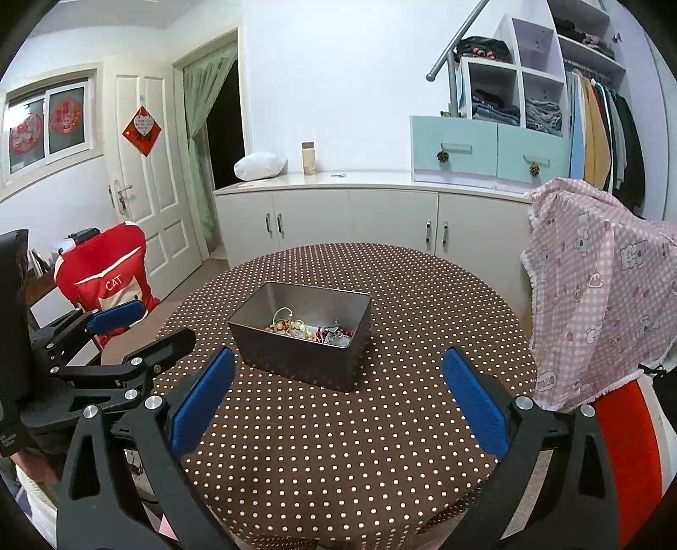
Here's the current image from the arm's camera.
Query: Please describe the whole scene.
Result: Black grippers with blue pads reach in around a round table covered by a brown cloth with white dots, where an open dark box holds colourful jewellery-like items. Behind the table are a long low white cabinet, shelves with folded clothes, and hanging garments. On the left are a white door with a red diamond-shaped decoration and a red item marked CAT, and on the right a pink checked cloth is draped over something.
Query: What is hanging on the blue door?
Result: The door is white, not blue, and a red diamond-shaped decoration hangs on it.
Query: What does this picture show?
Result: It shows a round table with a polka-dot cloth and an open dark box of small trinkets on it, with black and blue robot grippers in front and a home interior behind.
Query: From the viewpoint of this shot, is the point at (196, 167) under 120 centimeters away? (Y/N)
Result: N.
